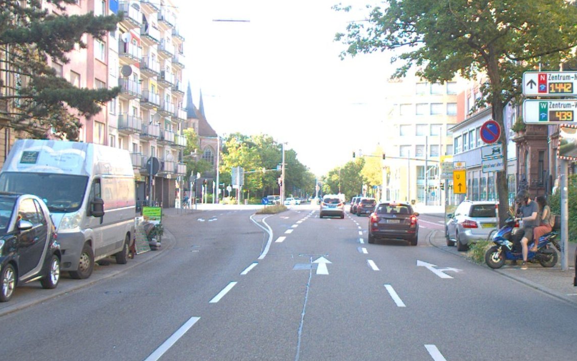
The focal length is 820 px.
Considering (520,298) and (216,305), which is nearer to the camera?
(216,305)

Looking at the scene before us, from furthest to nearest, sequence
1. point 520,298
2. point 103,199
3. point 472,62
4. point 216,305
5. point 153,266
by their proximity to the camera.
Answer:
point 472,62 → point 153,266 → point 103,199 → point 520,298 → point 216,305

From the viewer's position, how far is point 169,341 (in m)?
8.73

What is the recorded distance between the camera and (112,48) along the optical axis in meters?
64.0

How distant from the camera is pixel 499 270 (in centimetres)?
1767

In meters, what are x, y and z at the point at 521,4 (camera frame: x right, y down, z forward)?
(4.89, -3.52, 16.98)

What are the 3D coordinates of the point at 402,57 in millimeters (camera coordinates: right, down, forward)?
(3252, -3346, 23340)

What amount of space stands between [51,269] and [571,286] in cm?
895

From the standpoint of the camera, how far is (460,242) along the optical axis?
2482 centimetres

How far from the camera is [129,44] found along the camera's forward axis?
218 feet

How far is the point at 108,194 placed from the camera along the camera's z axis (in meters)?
17.8

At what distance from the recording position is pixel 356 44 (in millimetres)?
21014

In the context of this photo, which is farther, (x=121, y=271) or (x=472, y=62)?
(x=472, y=62)

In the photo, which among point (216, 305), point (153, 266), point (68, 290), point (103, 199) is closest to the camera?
point (216, 305)

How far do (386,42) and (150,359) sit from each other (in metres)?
15.5

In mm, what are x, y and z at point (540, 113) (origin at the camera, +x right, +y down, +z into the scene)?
(5513, -1382, 17621)

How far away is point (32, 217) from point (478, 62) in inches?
543

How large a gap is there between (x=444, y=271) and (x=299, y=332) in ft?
27.4

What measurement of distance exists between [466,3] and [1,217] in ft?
37.8

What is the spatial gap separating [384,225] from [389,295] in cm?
1492

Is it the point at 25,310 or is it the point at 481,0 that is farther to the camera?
the point at 481,0

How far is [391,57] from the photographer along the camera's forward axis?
23330 mm

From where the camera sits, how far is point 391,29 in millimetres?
19501
